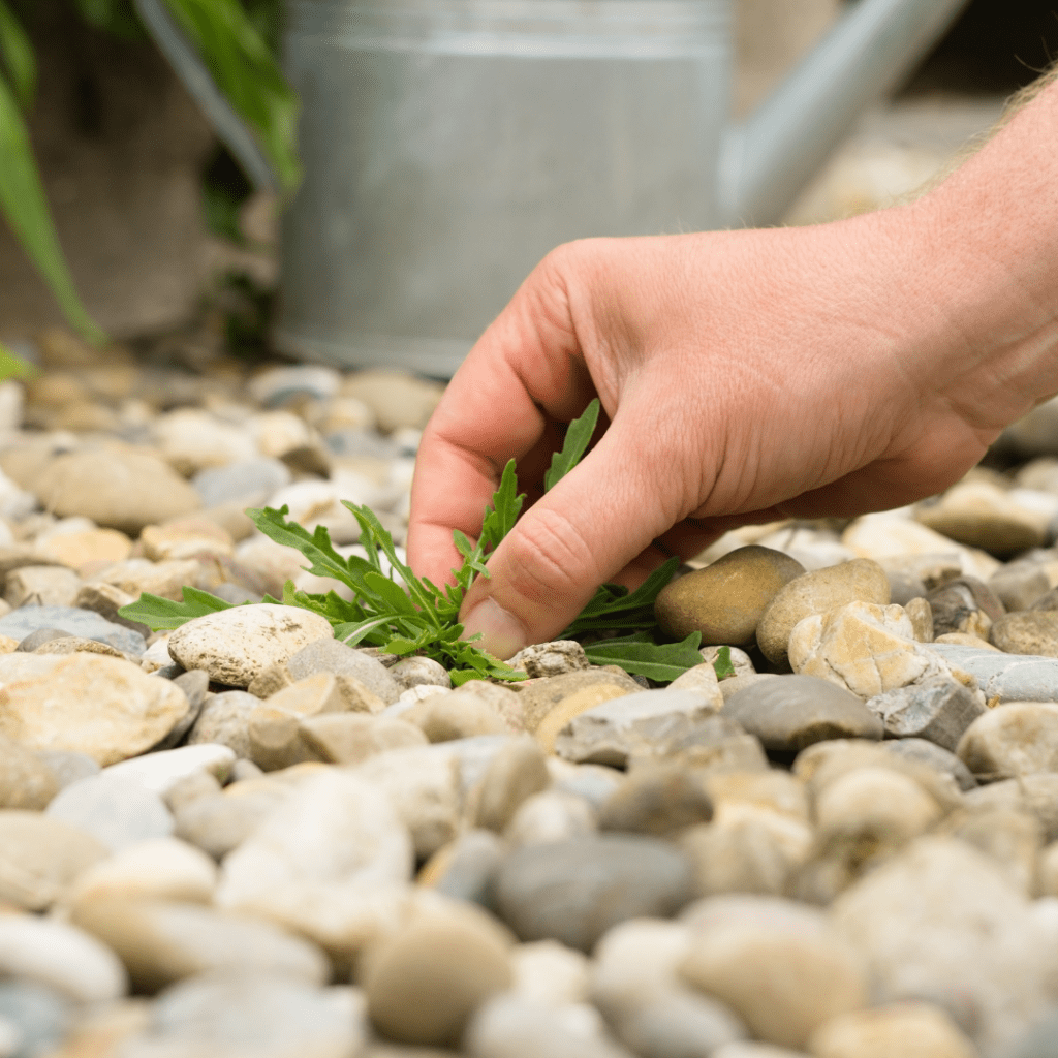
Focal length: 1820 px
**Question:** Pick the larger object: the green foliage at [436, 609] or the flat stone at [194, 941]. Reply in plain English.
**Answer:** In the comparison of the green foliage at [436, 609] and the flat stone at [194, 941], the larger is the green foliage.

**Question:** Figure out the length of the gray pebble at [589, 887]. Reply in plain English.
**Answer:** The estimated length of the gray pebble at [589, 887] is 4 cm.

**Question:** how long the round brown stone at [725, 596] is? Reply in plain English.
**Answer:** Lengthwise, the round brown stone at [725, 596] comes in at around 4 cm.

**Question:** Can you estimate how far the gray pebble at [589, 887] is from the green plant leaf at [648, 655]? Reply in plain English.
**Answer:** A string stretched from the green plant leaf at [648, 655] to the gray pebble at [589, 887] would measure 14 cm.

